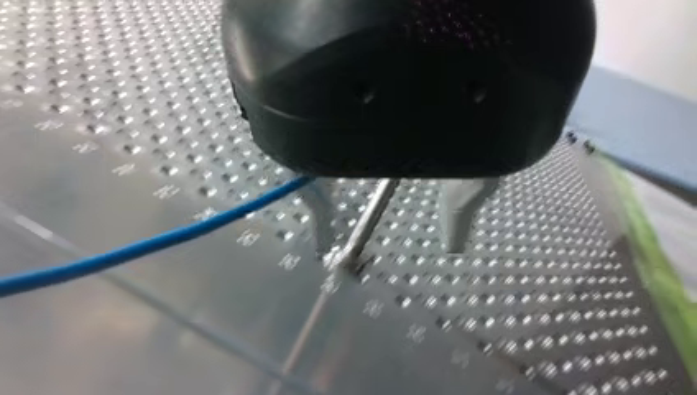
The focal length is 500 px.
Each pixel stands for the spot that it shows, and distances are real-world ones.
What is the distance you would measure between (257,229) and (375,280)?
2.23 inches

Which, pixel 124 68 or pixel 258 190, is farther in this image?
pixel 124 68

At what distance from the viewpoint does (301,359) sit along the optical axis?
16.5 cm

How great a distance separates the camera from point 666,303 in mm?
350

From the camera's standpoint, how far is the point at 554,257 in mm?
332

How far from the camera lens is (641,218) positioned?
0.531 m

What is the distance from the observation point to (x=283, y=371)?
158 millimetres

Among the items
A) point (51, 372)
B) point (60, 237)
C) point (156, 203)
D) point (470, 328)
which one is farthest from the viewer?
point (470, 328)

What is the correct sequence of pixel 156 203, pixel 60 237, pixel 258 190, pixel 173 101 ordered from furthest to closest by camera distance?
pixel 173 101 → pixel 258 190 → pixel 156 203 → pixel 60 237

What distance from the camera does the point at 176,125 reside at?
264 millimetres

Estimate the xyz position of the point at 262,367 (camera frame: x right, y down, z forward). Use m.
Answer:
(-0.029, 0.048, 0.156)

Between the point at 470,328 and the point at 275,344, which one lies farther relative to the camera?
the point at 470,328

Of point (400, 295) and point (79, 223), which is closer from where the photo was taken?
point (79, 223)

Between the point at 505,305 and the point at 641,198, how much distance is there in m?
0.462

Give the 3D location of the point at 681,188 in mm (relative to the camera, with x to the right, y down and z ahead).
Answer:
(507, -38, 776)

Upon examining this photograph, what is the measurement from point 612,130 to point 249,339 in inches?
35.01

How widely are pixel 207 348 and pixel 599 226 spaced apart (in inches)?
15.09

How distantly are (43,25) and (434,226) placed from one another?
26.2 centimetres

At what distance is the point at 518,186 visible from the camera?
17.05 inches

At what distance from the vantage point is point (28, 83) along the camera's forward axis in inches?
9.31

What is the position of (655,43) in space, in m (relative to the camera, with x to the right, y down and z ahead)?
(0.703, -0.395, 1.168)

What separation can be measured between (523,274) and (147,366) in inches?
8.59

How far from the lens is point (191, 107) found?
11.50 inches
